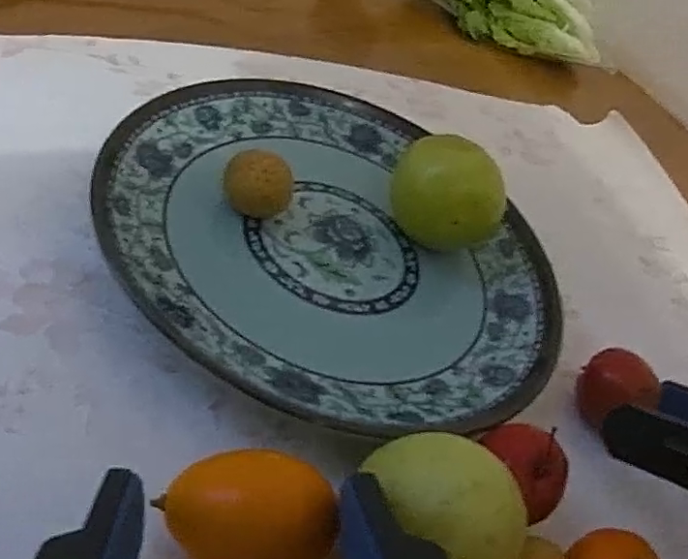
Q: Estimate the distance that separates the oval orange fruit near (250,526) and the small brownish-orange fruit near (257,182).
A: 12.0 cm
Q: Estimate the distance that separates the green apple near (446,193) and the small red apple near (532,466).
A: 10.0 cm
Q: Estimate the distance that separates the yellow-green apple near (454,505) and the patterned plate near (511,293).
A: 12.3 cm
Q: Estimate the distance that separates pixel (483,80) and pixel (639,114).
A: 25.2 cm
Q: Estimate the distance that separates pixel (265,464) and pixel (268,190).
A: 10.6 cm
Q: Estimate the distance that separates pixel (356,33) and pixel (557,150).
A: 16.3 cm
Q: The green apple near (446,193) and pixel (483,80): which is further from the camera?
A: pixel (483,80)
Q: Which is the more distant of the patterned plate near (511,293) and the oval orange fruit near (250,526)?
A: the patterned plate
